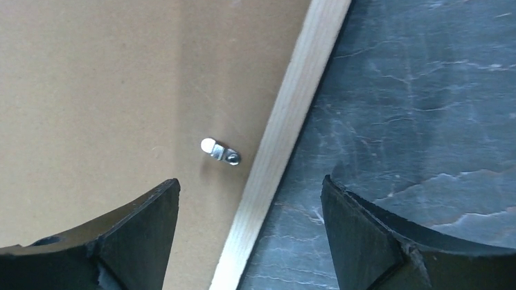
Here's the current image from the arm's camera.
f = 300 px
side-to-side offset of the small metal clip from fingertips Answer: left: 0.6 in
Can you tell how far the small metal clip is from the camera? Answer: approx. 6.7 in
